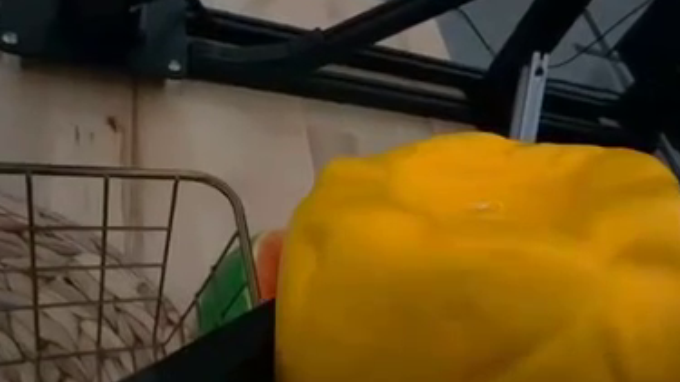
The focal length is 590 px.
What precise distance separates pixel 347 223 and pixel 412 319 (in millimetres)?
17

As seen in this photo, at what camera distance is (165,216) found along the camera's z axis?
42.9cm

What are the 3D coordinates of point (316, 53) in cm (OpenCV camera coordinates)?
(-1.8, -11.8, 52.2)

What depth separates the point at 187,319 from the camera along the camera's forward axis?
1.244 feet

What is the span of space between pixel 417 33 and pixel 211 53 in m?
0.253

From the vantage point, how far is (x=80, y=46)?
0.470 meters

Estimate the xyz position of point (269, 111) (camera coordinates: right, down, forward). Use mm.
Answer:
(-59, -68, 530)

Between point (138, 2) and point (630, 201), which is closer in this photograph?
point (630, 201)

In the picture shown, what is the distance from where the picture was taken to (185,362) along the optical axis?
7.8cm

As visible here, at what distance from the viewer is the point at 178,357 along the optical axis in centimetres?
8.0

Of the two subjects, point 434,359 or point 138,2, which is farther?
point 138,2

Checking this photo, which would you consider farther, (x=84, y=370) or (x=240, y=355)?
(x=84, y=370)

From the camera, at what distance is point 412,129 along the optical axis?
0.587m

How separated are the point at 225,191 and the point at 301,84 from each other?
0.908 feet

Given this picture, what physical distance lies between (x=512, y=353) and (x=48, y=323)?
0.337 meters

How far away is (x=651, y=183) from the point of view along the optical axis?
0.085 meters

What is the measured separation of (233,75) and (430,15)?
0.175 metres

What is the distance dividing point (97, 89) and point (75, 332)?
0.203 meters

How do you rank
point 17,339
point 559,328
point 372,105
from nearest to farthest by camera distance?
1. point 559,328
2. point 17,339
3. point 372,105

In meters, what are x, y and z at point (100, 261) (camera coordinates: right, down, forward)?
(-0.134, 0.041, 0.357)

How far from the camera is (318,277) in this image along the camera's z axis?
0.277 feet

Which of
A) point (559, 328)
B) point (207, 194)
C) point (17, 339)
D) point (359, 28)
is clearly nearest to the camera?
point (559, 328)

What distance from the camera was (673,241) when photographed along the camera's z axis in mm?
77
